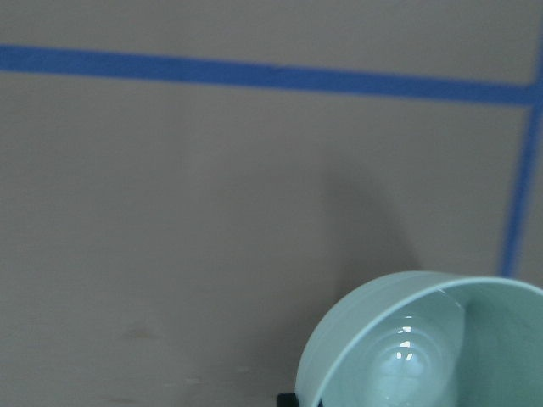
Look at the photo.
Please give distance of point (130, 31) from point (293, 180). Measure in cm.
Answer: 9 cm
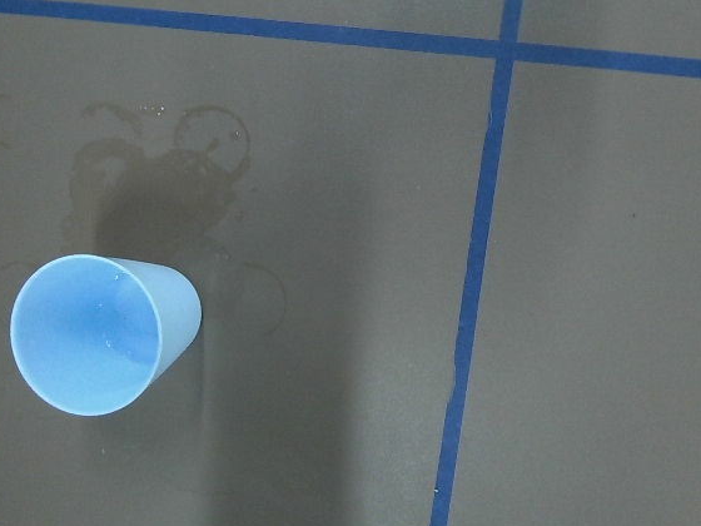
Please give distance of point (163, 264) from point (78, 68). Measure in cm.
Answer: 14 cm
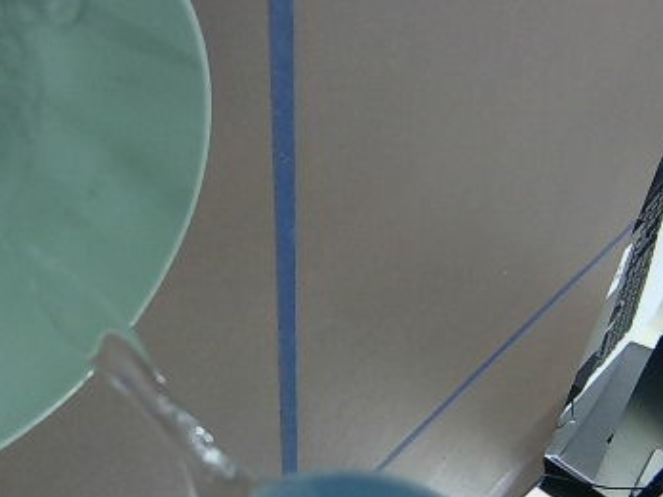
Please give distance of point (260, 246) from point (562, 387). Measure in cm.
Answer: 62 cm
